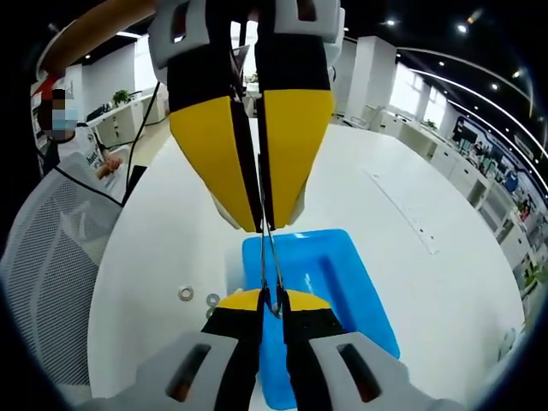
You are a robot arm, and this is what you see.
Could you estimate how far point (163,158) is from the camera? 40.8 cm
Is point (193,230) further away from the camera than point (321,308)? yes
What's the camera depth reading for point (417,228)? 29.7 cm
